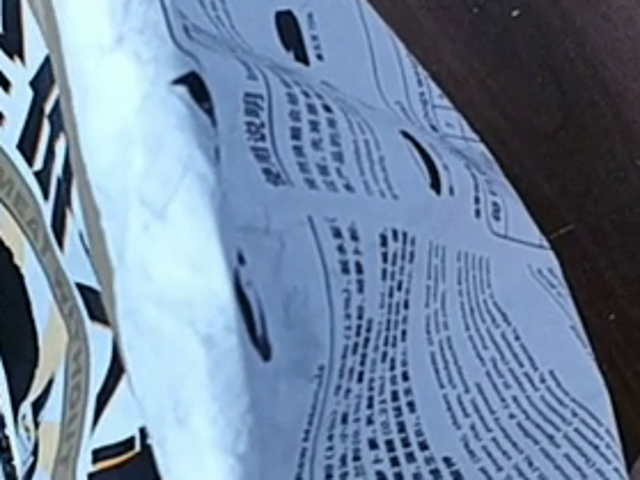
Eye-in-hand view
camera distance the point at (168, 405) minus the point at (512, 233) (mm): -120
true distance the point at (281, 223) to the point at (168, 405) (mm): 45
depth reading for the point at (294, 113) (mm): 146
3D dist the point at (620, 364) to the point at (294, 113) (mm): 228
